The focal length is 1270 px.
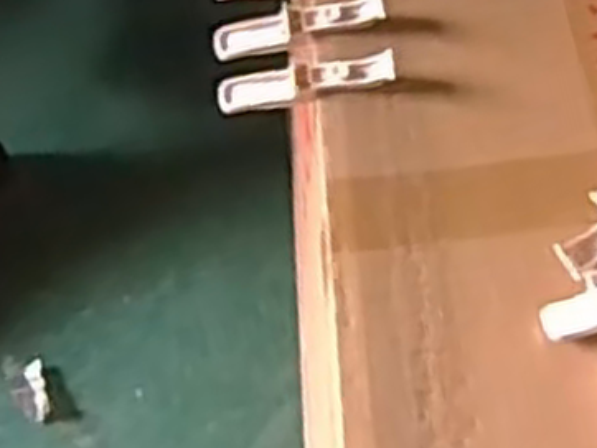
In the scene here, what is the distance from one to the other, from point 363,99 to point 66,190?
42.9cm

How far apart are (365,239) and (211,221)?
1.453 ft

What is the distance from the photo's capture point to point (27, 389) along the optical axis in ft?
3.11

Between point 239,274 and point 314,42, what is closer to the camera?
point 314,42

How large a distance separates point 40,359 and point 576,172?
1.528 feet

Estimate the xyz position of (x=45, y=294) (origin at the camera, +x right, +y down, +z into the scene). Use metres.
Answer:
(-0.203, 0.056, 1.024)

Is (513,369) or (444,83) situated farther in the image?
(444,83)

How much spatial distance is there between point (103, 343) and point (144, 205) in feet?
0.46

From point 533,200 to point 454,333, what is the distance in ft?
0.30

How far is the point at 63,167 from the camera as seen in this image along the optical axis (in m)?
1.05

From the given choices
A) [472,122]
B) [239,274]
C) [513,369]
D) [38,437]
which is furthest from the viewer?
[239,274]

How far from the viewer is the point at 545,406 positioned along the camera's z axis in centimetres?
61.0

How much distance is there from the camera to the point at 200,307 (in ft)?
3.34

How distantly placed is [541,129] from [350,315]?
6.25 inches

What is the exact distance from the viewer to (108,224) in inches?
41.98

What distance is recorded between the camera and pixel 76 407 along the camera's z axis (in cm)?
94.0

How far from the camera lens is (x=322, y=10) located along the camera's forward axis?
2.354 ft

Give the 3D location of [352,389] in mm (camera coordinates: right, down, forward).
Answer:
(26, 79, 610)

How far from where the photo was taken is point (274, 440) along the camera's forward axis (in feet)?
3.04

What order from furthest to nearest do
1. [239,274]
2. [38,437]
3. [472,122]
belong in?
1. [239,274]
2. [38,437]
3. [472,122]

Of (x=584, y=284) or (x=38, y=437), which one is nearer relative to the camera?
(x=584, y=284)

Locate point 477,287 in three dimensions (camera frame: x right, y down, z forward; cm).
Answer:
(8.9, 3.2, 63.7)

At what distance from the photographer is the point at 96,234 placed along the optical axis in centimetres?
106.0
